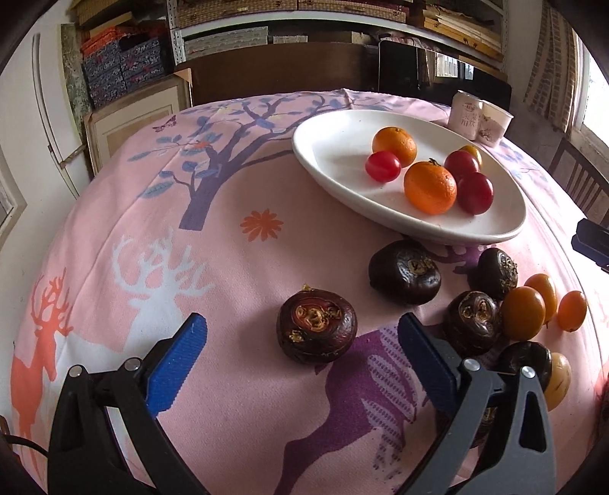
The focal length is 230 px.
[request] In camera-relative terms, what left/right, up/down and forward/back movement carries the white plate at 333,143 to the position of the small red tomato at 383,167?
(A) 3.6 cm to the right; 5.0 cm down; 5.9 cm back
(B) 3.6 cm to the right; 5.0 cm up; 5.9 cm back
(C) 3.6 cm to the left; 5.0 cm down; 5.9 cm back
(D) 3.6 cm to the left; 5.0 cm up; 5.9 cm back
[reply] (A)
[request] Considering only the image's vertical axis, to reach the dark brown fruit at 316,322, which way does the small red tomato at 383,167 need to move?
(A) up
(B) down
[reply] (B)
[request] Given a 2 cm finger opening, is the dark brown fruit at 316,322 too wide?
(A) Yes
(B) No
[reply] (A)
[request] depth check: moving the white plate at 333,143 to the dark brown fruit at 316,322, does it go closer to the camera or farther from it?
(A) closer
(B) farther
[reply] (A)
